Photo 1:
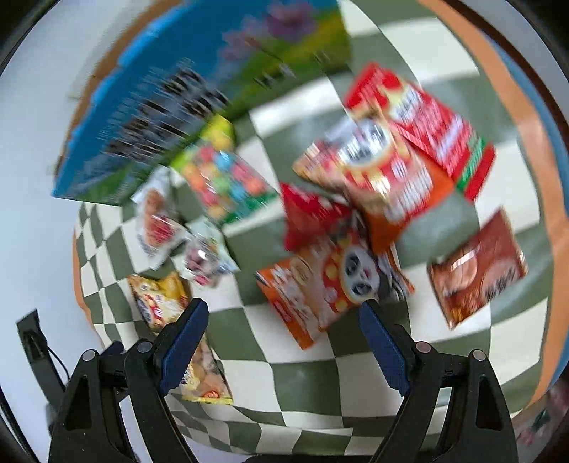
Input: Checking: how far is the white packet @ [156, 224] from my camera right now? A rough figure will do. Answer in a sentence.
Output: I'd say 21 centimeters.
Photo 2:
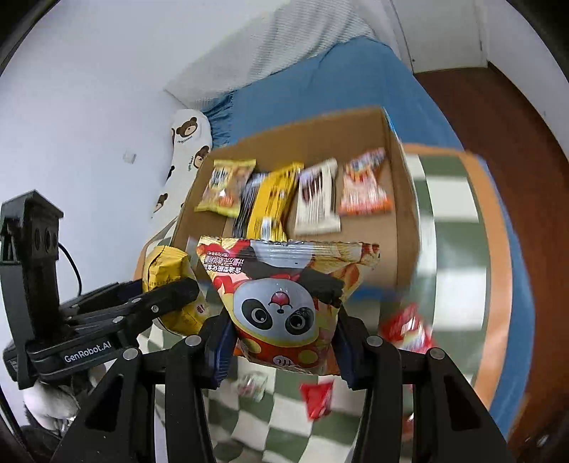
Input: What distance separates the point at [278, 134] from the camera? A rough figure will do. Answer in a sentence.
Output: It's about 32 centimeters away.
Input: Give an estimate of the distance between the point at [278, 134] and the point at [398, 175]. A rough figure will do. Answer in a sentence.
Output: My estimate is 20 centimeters.
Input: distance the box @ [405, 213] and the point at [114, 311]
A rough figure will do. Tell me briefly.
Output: roughly 27 centimeters
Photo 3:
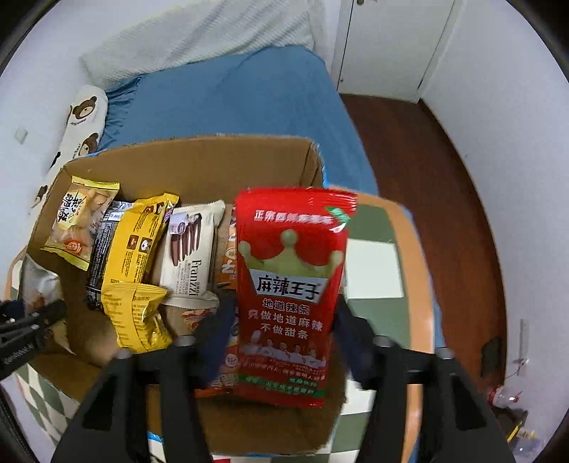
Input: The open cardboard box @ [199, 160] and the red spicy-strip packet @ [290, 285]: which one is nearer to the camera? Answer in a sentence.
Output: The closer one is the red spicy-strip packet.
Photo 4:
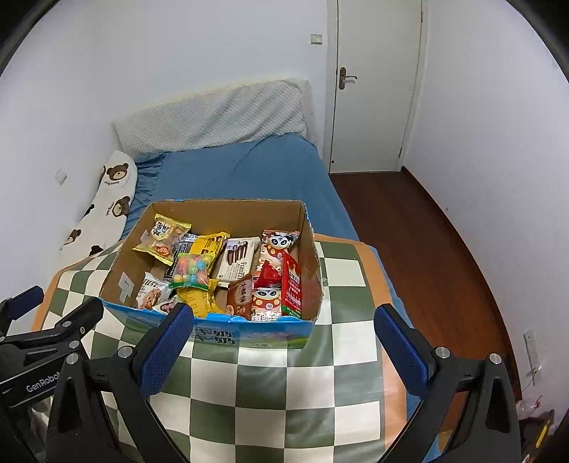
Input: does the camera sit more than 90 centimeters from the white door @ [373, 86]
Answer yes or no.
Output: Yes.
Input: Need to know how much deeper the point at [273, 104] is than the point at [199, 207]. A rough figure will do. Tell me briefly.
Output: Estimated 91 centimeters.
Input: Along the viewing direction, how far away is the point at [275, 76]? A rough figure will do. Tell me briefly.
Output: Close to 123 centimeters.
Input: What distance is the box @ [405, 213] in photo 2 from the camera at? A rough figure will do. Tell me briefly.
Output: 21 centimeters from the camera.
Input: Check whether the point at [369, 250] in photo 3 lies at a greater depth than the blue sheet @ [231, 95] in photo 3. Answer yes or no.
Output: No.
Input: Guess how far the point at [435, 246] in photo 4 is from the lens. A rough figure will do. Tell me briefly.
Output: About 137 centimeters from the camera.
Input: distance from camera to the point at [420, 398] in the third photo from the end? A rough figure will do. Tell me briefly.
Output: Approximately 5 centimeters.
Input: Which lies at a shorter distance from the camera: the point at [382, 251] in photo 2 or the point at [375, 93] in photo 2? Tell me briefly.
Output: The point at [382, 251] in photo 2.
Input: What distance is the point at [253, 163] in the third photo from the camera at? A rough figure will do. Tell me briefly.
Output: Around 21 centimeters.
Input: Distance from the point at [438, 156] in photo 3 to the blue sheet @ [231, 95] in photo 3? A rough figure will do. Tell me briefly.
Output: About 145 centimeters apart.
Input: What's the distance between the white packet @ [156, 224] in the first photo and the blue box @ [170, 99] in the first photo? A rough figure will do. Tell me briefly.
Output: Close to 13 centimeters.
